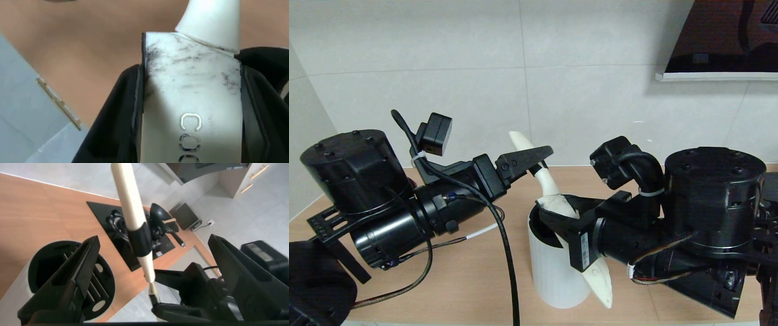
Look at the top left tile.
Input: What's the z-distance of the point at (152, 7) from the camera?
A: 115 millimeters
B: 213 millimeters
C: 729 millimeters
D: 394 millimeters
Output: C
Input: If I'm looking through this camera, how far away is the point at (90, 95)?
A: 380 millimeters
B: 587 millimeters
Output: B
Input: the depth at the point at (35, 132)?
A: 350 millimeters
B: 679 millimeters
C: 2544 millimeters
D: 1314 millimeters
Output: D
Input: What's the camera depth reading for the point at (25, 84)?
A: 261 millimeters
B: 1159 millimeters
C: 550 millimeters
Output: B
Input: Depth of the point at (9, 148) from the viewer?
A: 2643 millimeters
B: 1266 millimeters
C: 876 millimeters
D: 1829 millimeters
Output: B
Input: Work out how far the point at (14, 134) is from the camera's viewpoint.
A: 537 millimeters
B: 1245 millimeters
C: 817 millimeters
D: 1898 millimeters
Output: B
